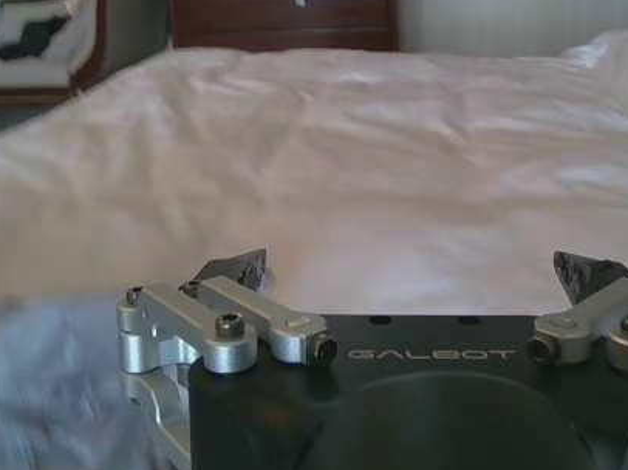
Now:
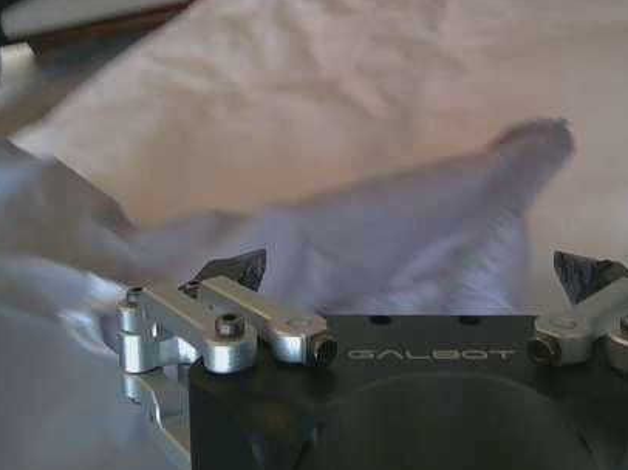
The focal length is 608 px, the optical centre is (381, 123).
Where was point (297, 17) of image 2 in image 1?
[150, 138]
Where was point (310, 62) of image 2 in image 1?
[144, 182]
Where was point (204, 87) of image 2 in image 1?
[45, 189]
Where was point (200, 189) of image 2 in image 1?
[10, 281]
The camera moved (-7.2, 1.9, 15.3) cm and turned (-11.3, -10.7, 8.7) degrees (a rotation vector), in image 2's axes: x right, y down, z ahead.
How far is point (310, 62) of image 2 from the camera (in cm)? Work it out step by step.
In image 1: (144, 182)
Lens distortion: small
Without the rotation = (144, 182) rotated by (11.3, 10.7, -8.7) degrees = (270, 87)
Parallax in x = 270 - 310 = -40 px
Pixels from centre = 270 - 381 = -111 px
Depth = (focal length × move right - pixels from centre × move ahead) / parallax = (608 × (-7.2) - (-111) × 15.3) / (-40) = (-4377.6 - (-1698.3)) / (-40) = -2679.3 / (-40) = 67.0 cm
